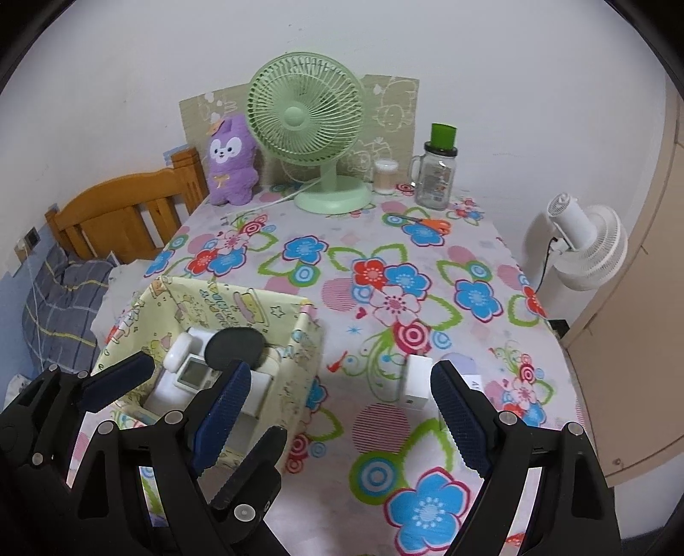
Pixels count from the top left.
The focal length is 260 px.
Report the point-to-point distance between the yellow cartoon-print fabric bin located at (240, 304) and the wooden headboard located at (124, 214). No need to be exact. Spell it out.
=> eighty centimetres
Estimate the distance between the camera and the purple plush toy located at (231, 161). No need to be exact. Spell it out.
=> fifty-one centimetres
Order the small cup located at (385, 176) and the green lid located at (443, 135) by distance to the camera: which is closest?
=> the green lid
From where this photo was taken, how far away is the wooden headboard located at (124, 214)? No need to be exact. Spell it out.
=> sixty-five centimetres
How far does the camera sit from the green fan located at (308, 128)? No need to be exact. Spell it out.
=> thirty-six centimetres
